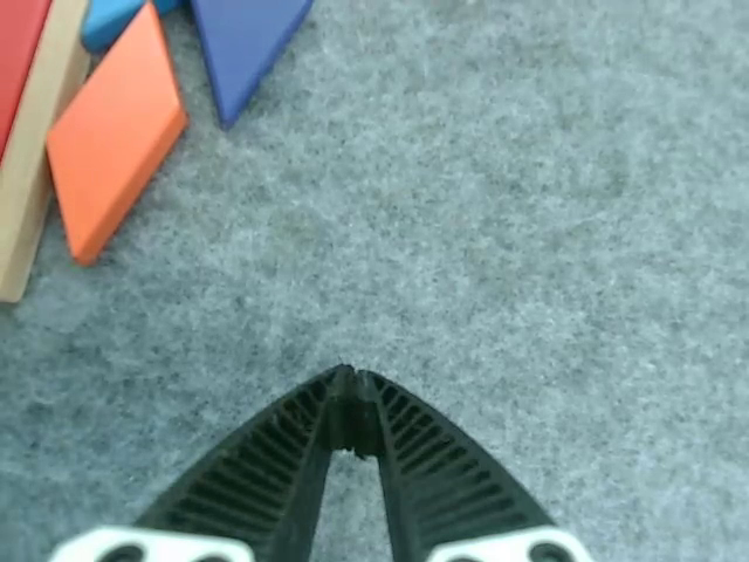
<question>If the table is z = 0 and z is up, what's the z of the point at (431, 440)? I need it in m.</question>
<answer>0.038</answer>
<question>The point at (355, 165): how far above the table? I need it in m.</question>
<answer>0.000</answer>
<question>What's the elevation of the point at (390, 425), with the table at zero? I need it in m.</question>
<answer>0.033</answer>
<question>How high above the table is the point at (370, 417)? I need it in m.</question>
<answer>0.026</answer>
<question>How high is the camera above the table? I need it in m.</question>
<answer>0.140</answer>
